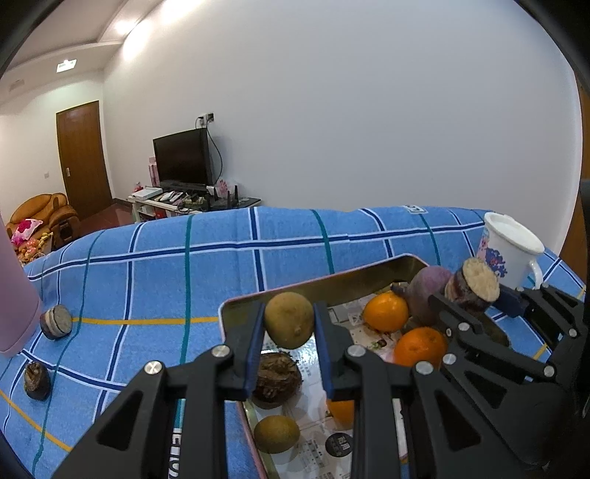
pixel column 234, row 68 z-depth: 1.124 m
pixel column 439, row 240 compared to pixel column 145, row 419, nearer: pixel column 145, row 419
pixel column 376, row 96 z-depth: 0.853 m
